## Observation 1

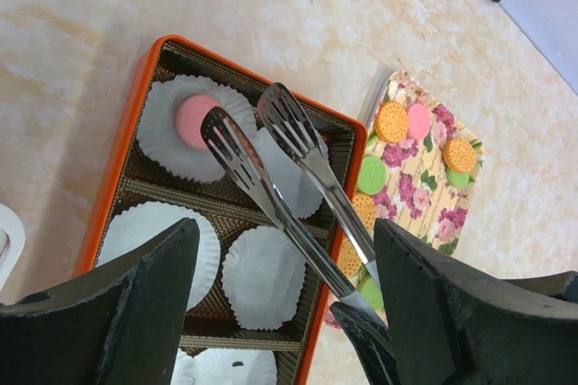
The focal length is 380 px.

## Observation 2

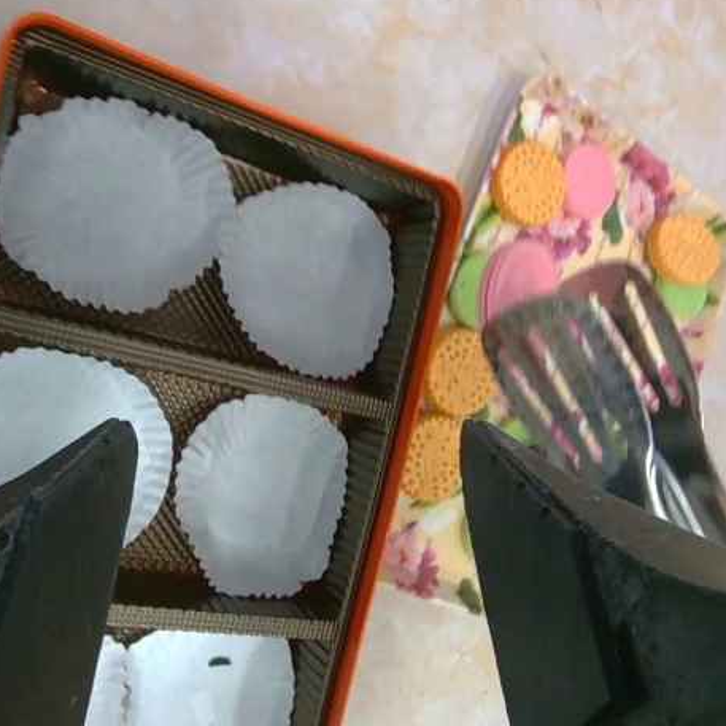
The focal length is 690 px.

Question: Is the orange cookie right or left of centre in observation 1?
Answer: Right

